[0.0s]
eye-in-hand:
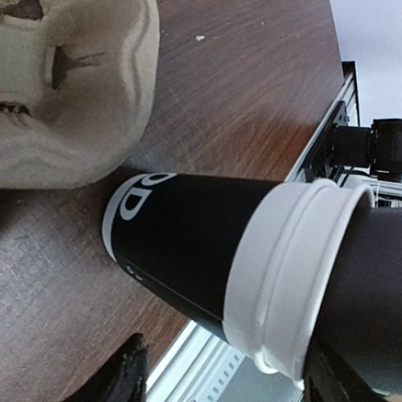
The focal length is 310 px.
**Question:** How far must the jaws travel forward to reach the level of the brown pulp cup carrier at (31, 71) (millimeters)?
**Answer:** 66 mm.

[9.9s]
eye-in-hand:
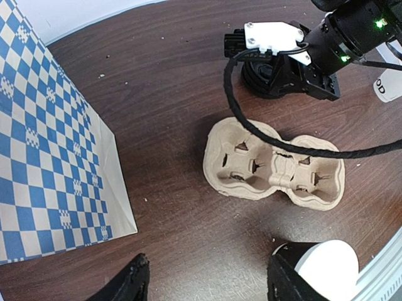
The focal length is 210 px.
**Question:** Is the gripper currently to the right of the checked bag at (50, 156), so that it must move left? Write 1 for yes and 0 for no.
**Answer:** 1

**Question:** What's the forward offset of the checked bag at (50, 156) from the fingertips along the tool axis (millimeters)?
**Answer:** 34 mm.

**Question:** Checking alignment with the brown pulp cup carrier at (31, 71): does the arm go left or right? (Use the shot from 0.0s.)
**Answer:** Left.

